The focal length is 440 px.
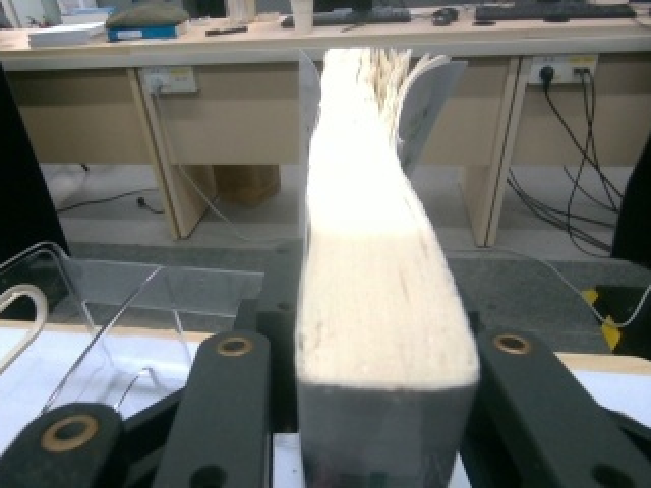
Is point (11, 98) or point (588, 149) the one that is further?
point (588, 149)

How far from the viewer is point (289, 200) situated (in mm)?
2001

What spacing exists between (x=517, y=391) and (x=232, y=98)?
1.492 metres

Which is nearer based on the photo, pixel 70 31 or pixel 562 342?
pixel 562 342

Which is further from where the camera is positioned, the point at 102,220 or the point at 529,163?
the point at 102,220

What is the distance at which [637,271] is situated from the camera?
1.503 m

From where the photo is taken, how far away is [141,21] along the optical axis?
1.416 metres

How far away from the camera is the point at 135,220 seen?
6.196ft

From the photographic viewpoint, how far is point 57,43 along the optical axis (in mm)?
1432

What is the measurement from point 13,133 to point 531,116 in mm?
1483

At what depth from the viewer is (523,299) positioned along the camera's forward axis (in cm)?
141.0

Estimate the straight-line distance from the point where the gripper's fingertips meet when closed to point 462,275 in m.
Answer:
1.486

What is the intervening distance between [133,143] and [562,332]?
152.4 cm

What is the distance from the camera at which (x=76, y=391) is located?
1.138 feet

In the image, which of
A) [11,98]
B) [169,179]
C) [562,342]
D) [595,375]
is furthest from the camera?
[169,179]

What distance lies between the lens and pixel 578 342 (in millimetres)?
1258

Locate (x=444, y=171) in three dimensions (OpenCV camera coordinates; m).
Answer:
(0.581, -0.355, 2.195)

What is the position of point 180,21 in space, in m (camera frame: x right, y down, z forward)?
(-0.490, -0.750, 1.465)

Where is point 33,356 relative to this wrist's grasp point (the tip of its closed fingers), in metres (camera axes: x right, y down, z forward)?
(-0.278, 0.099, 0.289)

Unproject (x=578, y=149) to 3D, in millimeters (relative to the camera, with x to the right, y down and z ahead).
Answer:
(776, -291, 1380)

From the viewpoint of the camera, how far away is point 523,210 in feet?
6.096

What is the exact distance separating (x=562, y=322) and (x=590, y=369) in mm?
1063

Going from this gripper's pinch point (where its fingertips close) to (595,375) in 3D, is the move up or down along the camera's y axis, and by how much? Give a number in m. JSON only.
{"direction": "down", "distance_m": 0.099}

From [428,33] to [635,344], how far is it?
3.376 ft

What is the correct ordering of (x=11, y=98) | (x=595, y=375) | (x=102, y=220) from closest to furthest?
(x=595, y=375) → (x=11, y=98) → (x=102, y=220)

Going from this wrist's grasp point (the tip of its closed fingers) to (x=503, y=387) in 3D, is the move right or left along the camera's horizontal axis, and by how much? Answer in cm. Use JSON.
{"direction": "right", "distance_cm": 2.1}

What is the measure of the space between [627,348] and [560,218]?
0.692m
